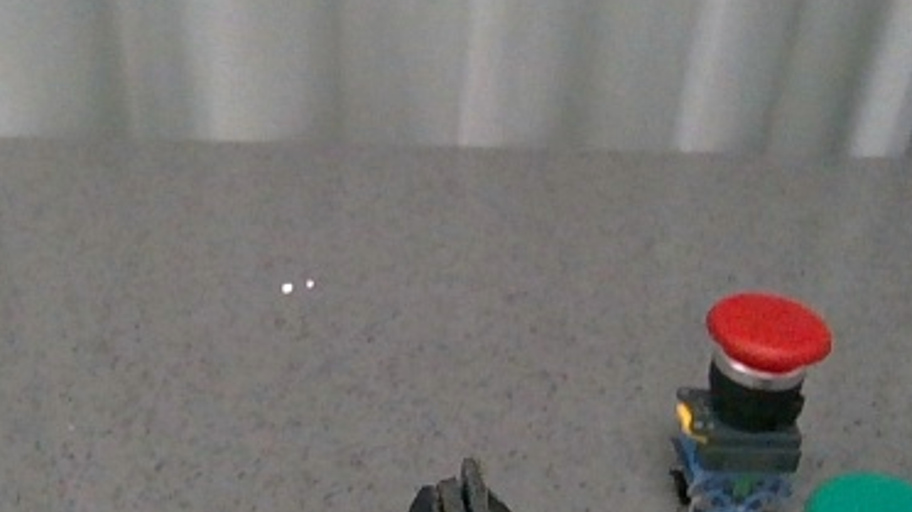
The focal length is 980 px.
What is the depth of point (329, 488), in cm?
35.5
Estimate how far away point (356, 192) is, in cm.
58.2
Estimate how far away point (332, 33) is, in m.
0.622
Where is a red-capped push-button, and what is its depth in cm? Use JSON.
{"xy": [773, 334], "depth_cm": 30.8}
